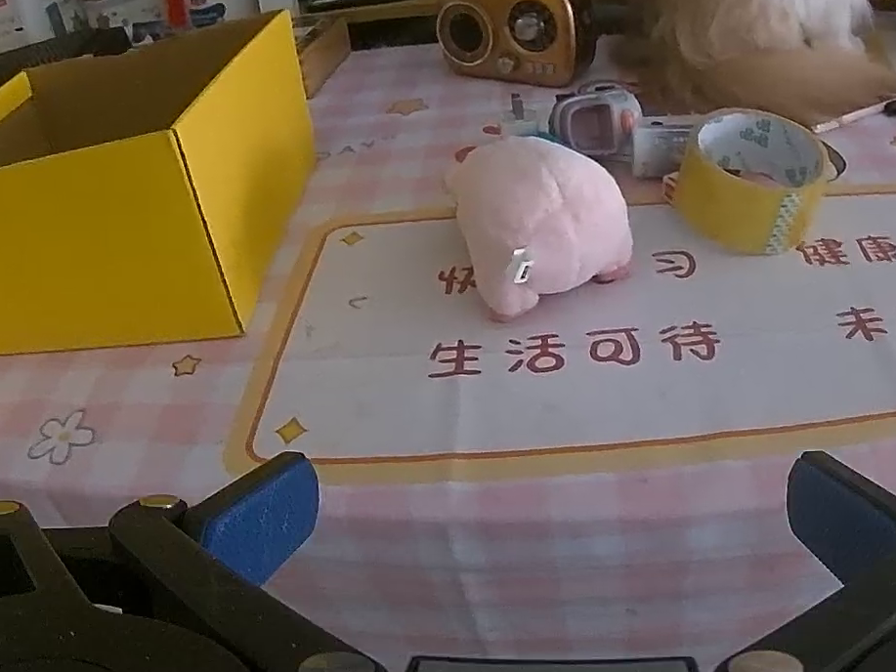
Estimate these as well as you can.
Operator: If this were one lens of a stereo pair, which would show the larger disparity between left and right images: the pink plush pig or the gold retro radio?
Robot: the pink plush pig
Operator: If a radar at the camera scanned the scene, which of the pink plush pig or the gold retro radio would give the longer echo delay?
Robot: the gold retro radio
